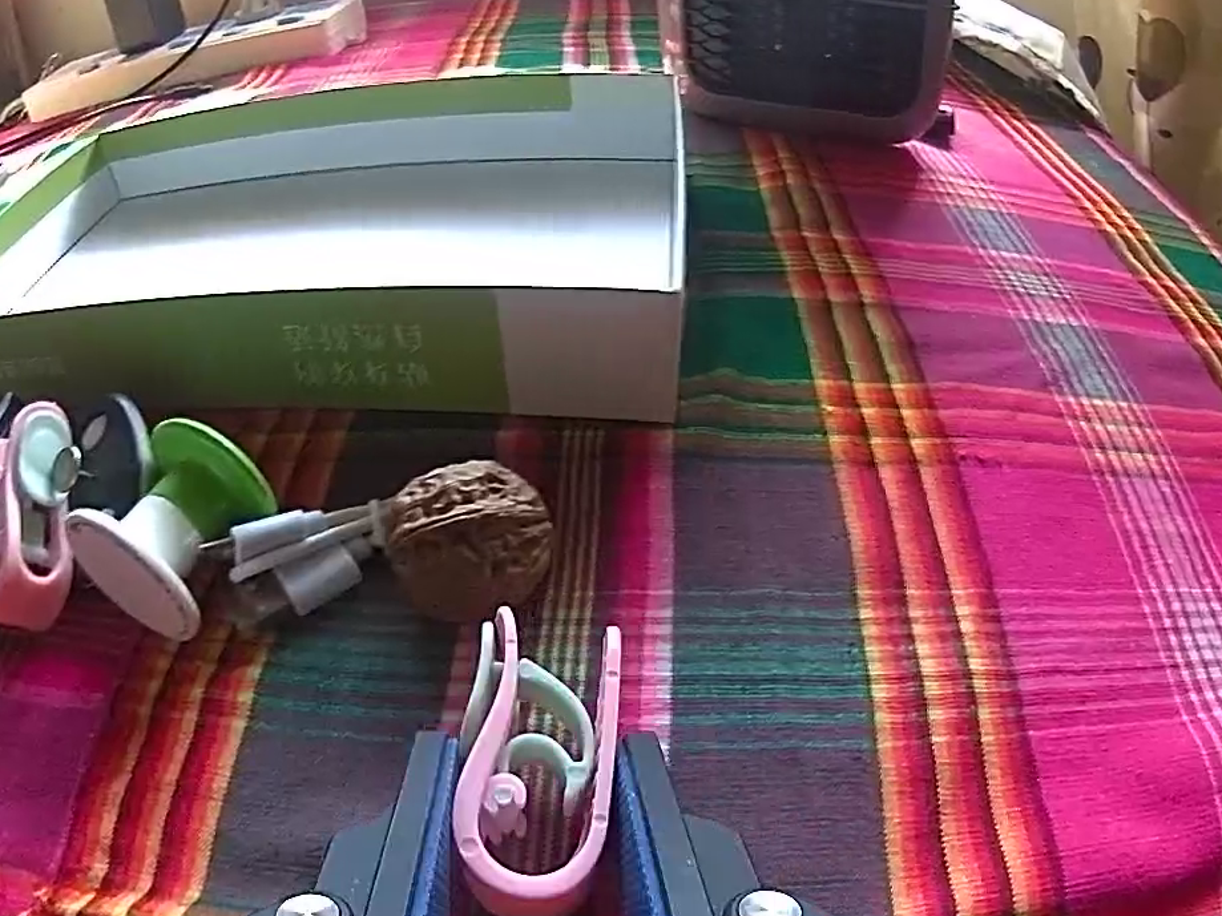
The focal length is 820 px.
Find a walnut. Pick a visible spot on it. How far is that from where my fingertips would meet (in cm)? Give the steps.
Where the fingertips would meet: pixel (532, 776), depth ~ 12.9 cm
Walnut: pixel (468, 532), depth ~ 13.9 cm
Ahead = object depth - fingertip depth = 13.9 - 12.9 = 1.0 cm
Right of the fingertips ~ -1.1 cm
Down from the fingertips ~ -4.0 cm
Total distance = sqrt(ahead**2 + right**2 + down**2) = sqrt(1.0**2 + (-1.1)**2 + (-4.0)**2) = 4.3 cm
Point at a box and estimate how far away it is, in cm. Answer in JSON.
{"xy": [468, 238], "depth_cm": 24.4}
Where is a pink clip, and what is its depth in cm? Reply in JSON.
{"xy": [491, 797], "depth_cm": 10.7}
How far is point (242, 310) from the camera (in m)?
0.17
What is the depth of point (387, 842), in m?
0.09
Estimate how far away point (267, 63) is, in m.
0.43
